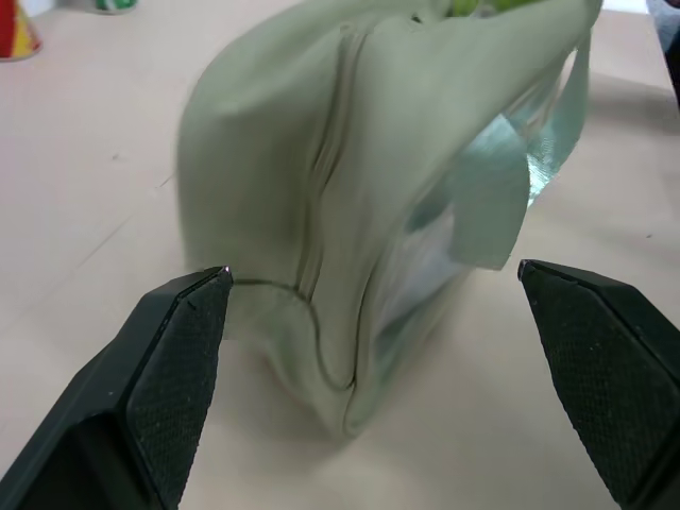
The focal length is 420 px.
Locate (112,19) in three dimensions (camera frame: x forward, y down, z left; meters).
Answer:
(0.530, -0.307, 0.296)

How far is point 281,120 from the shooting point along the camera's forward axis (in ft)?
0.342

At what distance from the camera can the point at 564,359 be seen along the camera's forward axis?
8.3cm

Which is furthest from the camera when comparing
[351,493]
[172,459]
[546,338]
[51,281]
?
[51,281]

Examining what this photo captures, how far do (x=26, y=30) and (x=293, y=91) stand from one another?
520 millimetres

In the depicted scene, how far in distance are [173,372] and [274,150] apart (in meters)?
0.062

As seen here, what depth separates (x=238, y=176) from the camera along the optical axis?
11.1 centimetres

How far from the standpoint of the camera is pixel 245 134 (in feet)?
0.344

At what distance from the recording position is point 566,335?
0.273 ft

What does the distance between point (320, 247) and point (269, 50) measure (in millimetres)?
55

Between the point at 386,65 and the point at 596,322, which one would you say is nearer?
the point at 596,322

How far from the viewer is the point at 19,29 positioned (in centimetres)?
43.9

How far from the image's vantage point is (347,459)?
191mm

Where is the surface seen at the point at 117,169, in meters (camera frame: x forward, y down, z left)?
(0.328, -0.070, 0.178)

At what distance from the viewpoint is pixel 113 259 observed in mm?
268

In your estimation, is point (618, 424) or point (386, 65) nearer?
point (618, 424)

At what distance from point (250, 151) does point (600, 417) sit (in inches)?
3.73

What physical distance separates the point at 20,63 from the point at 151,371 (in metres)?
0.555

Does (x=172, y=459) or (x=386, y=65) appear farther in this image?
(x=386, y=65)

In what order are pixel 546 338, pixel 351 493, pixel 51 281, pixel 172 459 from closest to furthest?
pixel 172 459 → pixel 546 338 → pixel 351 493 → pixel 51 281

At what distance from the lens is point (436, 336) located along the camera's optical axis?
0.232 m

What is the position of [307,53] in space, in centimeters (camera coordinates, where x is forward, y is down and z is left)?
(10.7, -5.2, 0.9)

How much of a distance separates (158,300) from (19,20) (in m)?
0.543
